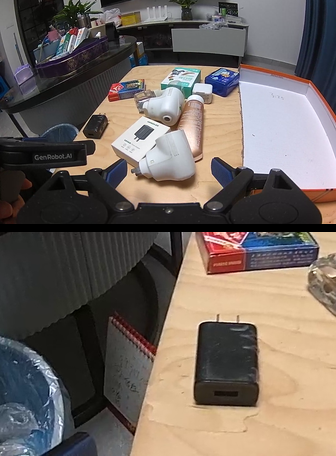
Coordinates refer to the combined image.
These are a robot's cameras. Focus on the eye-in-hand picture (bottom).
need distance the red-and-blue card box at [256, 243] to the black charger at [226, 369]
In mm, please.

133mm

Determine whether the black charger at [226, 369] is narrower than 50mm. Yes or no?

yes

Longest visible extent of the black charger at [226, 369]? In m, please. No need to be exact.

0.05m

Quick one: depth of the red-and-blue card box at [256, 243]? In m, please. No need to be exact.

0.31m

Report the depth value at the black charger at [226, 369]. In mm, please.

218mm

